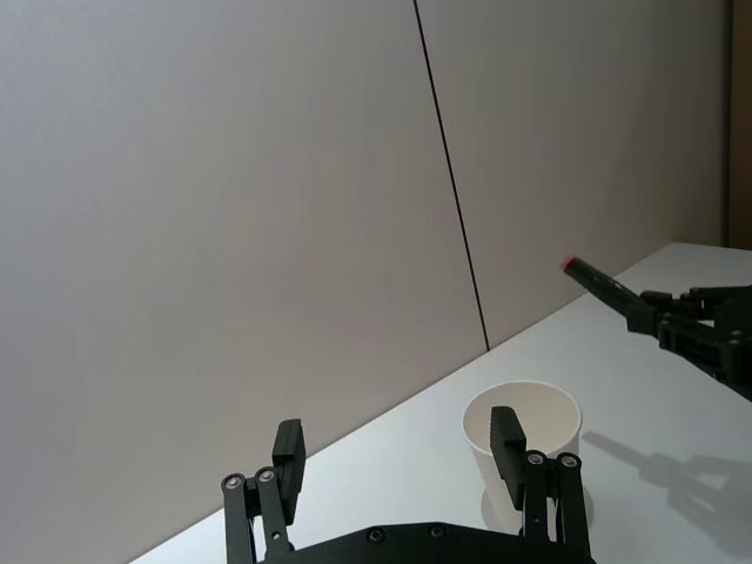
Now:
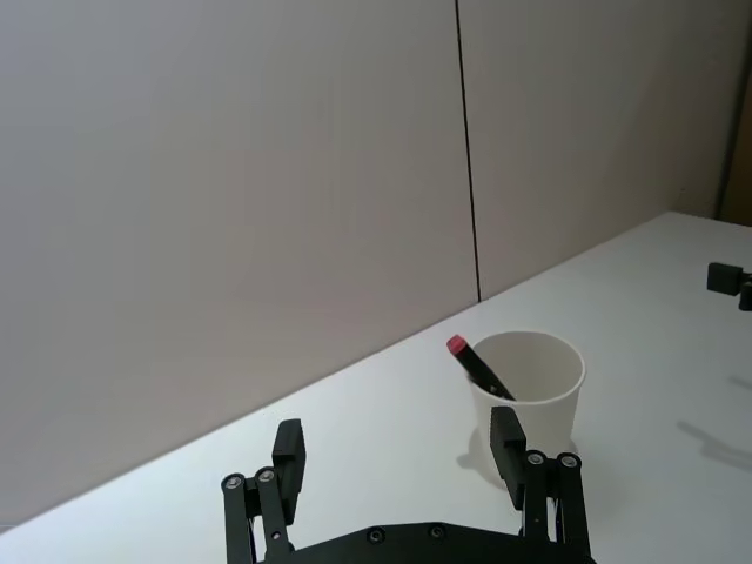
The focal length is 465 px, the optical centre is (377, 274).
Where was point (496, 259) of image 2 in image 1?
[500, 306]
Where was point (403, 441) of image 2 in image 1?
[417, 500]
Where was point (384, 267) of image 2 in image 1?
[388, 325]
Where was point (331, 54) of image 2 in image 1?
[318, 135]
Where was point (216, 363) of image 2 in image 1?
[230, 433]
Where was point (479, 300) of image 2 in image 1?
[488, 348]
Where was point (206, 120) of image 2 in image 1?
[206, 206]
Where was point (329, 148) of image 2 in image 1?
[323, 219]
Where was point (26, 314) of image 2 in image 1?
[48, 400]
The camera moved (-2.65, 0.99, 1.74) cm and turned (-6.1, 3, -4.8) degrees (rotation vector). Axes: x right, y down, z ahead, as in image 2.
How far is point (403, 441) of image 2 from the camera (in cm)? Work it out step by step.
Same point in image 1: (417, 500)
Lens distortion: small
Corrected for the turn = (417, 500) rotated by (6.1, -3, 4.8) degrees = (375, 443)
Shift in x = 375 - 403 = -28 px
Pixels from centre = 375 - 377 = -2 px
Depth = (focal length * move right - pixels from centre * move ahead) / shift = (465 * (-2.65) - (-2) * 1.74) / (-28) = (-1232.25 - (-3.48)) / (-28) = -1228.77 / (-28) = 43.9 cm
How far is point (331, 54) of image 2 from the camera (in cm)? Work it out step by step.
Same point in image 1: (318, 135)
Lens distortion: small
Corrected for the turn = (318, 135) rotated by (6.1, -3, 4.8) degrees = (305, 72)
Shift in x = 305 - 331 = -26 px
Pixels from centre = 305 - 377 = -72 px
Depth = (focal length * move right - pixels from centre * move ahead) / shift = (465 * (-2.65) - (-72) * 1.74) / (-26) = (-1232.25 - (-125.28)) / (-26) = -1106.97 / (-26) = 42.6 cm
